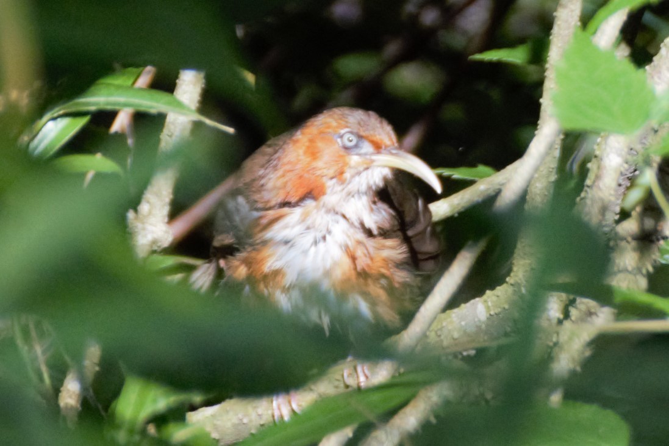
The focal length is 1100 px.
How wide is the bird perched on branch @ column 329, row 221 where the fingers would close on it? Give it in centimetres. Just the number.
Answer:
9.1
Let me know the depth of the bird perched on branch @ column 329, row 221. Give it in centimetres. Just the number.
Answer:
45.5
